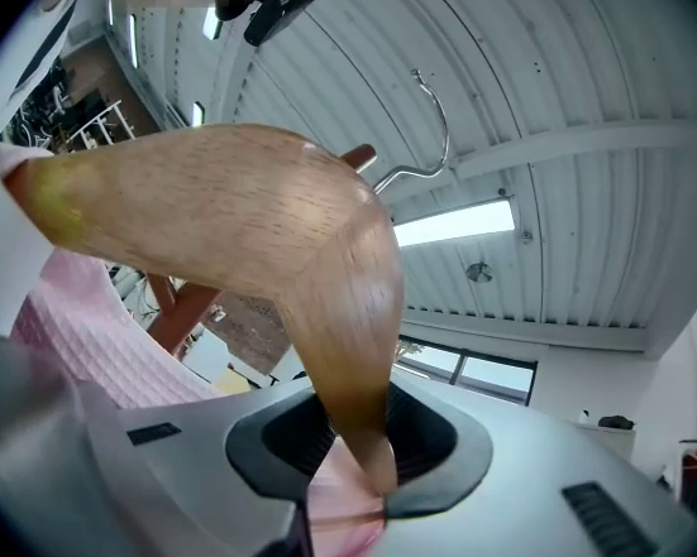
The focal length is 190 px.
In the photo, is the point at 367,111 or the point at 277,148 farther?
the point at 367,111

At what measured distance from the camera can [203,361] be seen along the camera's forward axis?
136.0cm

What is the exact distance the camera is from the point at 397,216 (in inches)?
67.10

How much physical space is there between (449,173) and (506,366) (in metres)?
2.20

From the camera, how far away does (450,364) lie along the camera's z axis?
2.22 meters

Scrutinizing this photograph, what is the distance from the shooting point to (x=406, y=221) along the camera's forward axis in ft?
4.22

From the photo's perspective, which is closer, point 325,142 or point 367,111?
point 367,111

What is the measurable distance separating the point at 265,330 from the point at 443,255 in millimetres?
4507

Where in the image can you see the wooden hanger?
[252, 222]

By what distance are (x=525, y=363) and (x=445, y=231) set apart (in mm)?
1902

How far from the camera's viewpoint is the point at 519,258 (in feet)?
3.99

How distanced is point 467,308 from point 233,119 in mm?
3826

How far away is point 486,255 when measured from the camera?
1.42m

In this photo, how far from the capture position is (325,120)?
1.34 m

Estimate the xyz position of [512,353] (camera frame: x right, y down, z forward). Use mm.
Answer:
(1832, 845, 1634)

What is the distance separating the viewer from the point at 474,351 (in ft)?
6.79

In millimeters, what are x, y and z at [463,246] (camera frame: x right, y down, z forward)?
(1010, -283, 1507)

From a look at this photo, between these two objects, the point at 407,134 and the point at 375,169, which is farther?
the point at 375,169
